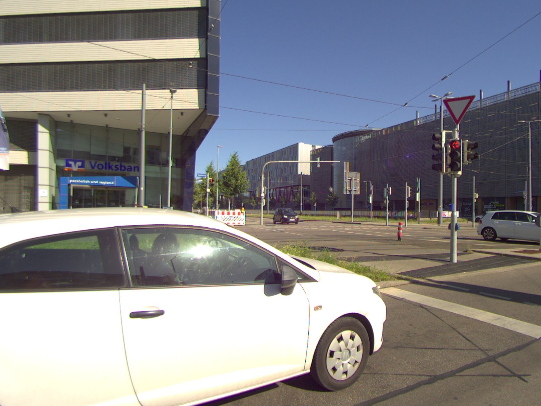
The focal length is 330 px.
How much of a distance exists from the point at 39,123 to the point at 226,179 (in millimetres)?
16329

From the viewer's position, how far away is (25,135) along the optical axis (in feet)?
97.7

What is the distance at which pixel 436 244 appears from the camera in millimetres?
12089

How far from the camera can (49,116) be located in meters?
29.0

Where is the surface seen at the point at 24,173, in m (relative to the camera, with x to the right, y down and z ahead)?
(-21.48, -2.52, 30.77)

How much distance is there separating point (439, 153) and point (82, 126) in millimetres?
31485

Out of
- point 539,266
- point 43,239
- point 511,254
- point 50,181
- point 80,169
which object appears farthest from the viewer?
point 80,169

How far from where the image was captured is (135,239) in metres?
2.36

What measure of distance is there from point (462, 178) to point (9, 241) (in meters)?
77.6

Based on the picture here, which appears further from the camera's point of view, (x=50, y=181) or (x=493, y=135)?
(x=493, y=135)

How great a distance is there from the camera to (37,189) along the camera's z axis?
92.6 feet

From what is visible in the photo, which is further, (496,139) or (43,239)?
(496,139)

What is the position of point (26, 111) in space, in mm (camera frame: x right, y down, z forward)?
(-19473, -7062, 28144)

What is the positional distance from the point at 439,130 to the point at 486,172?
65805 mm

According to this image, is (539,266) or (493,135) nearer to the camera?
(539,266)

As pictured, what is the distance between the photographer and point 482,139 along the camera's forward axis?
62933mm

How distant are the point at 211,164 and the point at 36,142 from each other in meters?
20.9

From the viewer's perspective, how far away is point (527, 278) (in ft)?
21.7

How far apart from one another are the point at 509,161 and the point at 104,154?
6525 centimetres

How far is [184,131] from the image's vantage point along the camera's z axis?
33463 mm

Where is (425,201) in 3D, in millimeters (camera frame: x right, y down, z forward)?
(36407, -366, 75943)

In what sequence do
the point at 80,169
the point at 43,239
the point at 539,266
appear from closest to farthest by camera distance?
the point at 43,239, the point at 539,266, the point at 80,169

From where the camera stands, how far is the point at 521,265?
797 cm
